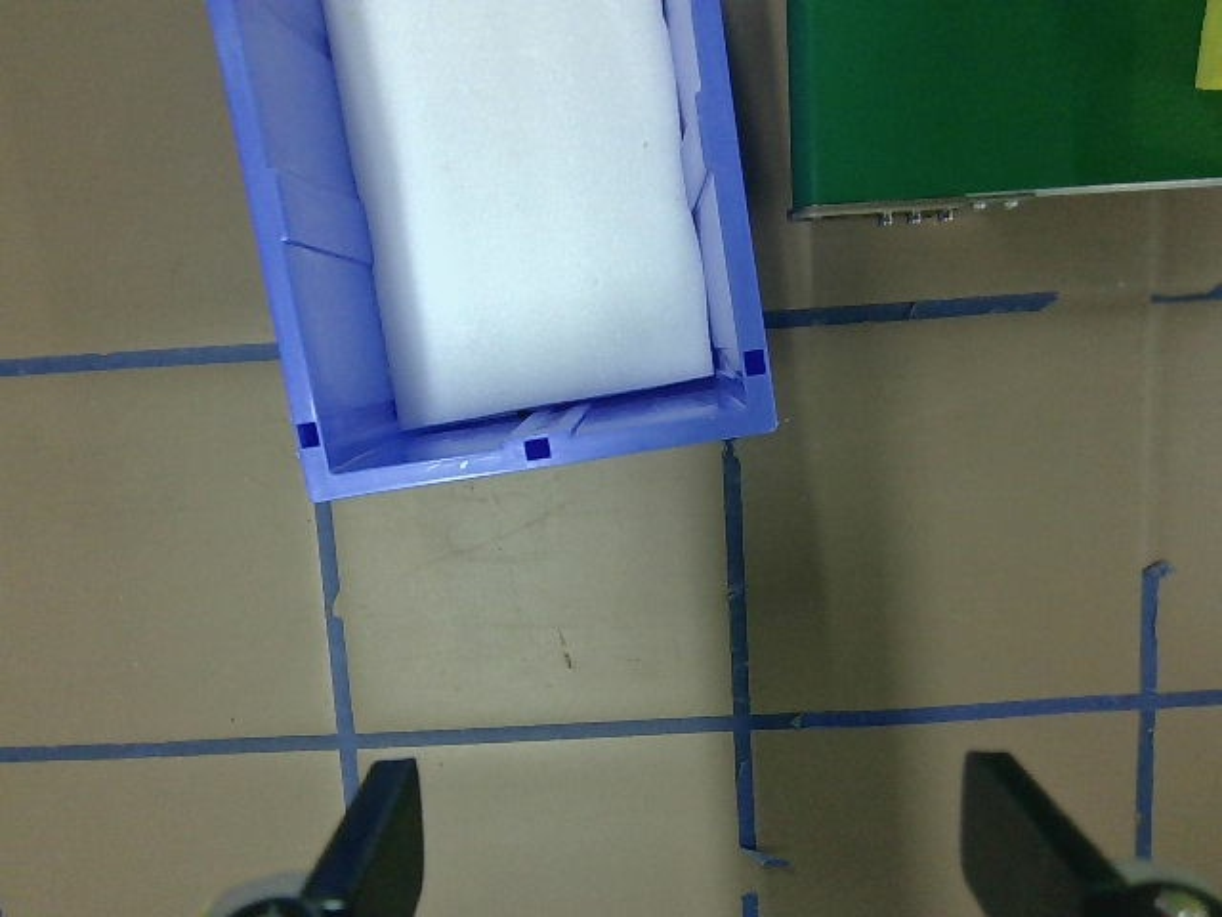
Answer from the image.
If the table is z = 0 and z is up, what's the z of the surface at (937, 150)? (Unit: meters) Its height is 0.070 m.
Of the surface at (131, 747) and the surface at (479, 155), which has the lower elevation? The surface at (131, 747) is lower.
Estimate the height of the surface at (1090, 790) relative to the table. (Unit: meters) It's 0.000 m up.
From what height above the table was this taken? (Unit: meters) The camera is at 0.506 m.
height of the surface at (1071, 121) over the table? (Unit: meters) Its height is 0.069 m.
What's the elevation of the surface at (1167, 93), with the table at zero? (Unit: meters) Its height is 0.069 m.
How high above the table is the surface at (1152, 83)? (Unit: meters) Its height is 0.069 m.
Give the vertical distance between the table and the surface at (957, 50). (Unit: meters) It's 0.069 m up.
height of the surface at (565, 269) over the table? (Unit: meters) It's 0.033 m up.
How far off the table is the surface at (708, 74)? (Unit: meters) Its height is 0.139 m.
